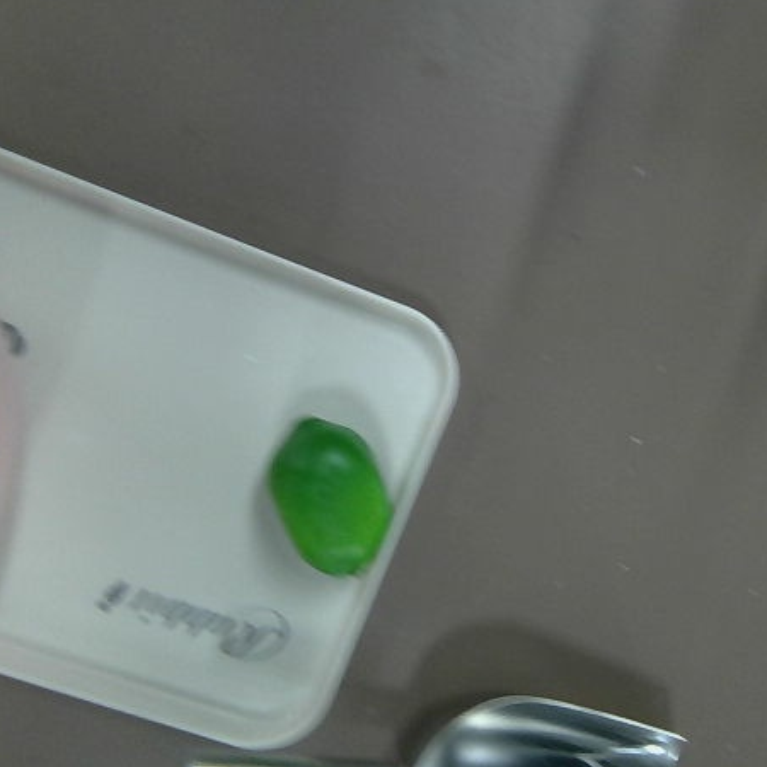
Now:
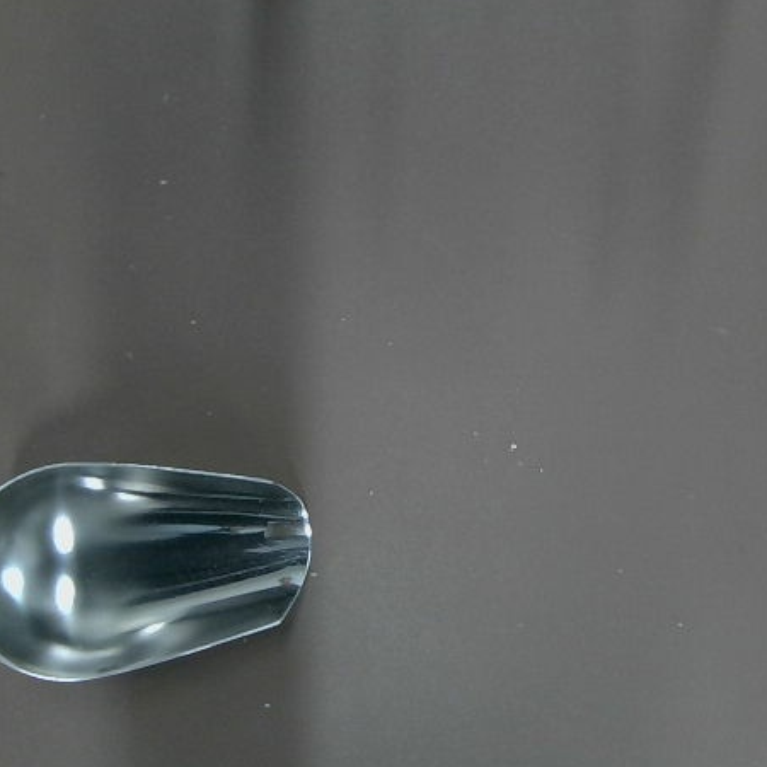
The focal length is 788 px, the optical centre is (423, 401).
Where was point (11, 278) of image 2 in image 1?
[471, 493]
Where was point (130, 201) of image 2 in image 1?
[599, 450]
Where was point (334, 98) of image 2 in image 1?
out of view
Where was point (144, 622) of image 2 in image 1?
out of view
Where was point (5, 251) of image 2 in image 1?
[474, 467]
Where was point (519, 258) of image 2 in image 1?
out of view
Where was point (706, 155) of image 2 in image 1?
out of view
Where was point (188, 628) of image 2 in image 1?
out of view
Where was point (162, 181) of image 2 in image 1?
[632, 439]
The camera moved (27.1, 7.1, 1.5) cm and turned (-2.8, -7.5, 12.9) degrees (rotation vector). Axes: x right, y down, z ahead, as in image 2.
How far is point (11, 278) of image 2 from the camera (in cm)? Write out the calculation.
Same point in image 1: (471, 493)
Lens distortion: small
With the camera's turn undone = (471, 493) rotated by (2.8, 7.5, -12.9) degrees = (590, 431)
Shift in x = 590 - 11 = 579 px
Pixels from centre = 590 - 423 = 167 px
Depth = (focal length * move right - pixels from centre * move ahead) / shift = (788 * 27.1 - 167 * 1.5) / 579 = (21354.8 - 250.5) / 579 = 21104.3 / 579 = 36.4 cm
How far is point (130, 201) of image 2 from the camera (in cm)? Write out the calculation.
Same point in image 1: (599, 450)
Lens distortion: small
With the camera's turn undone = (599, 450) rotated by (2.8, 7.5, -12.9) degrees = (713, 359)
Shift in x = 713 - 130 = 583 px
Pixels from centre = 713 - 423 = 290 px
Depth = (focal length * move right - pixels from centre * move ahead) / shift = (788 * 27.1 - 290 * 1.5) / 583 = (21354.8 - 435) / 583 = 20919.8 / 583 = 35.9 cm
